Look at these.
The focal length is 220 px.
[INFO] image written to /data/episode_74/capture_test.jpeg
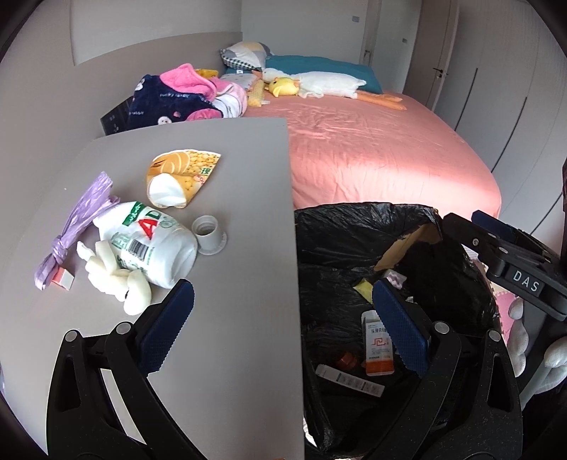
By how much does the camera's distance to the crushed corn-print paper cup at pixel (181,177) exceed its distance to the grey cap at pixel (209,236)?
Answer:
Approximately 1.1 inches.
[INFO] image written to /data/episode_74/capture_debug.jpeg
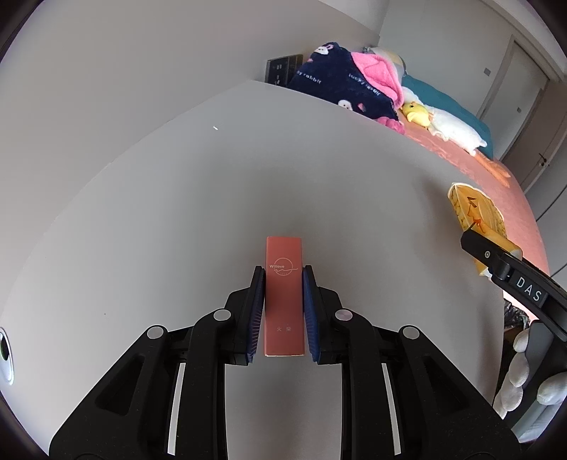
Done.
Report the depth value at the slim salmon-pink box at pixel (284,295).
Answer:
Approximately 4.2 inches.
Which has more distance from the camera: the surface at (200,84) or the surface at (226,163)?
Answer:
The surface at (200,84).
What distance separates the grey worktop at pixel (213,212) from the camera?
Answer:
Approximately 6.6 inches.
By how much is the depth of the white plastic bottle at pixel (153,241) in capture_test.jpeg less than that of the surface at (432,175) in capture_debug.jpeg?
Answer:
3.9 inches.
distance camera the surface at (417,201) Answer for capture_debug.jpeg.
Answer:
Approximately 8.4 inches.
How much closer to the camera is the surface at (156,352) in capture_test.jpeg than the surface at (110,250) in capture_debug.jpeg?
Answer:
2.8 inches.
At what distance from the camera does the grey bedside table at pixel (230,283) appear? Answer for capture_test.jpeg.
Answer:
Approximately 7.0 inches.
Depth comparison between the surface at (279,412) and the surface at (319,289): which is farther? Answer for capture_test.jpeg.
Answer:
The surface at (319,289).
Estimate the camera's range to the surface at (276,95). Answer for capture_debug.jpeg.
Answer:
Approximately 12.4 inches.
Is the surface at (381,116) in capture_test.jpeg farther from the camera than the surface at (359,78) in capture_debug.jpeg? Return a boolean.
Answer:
True
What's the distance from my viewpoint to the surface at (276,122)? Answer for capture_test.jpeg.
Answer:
Approximately 14.7 inches.
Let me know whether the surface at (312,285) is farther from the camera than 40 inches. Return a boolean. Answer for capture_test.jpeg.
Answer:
False
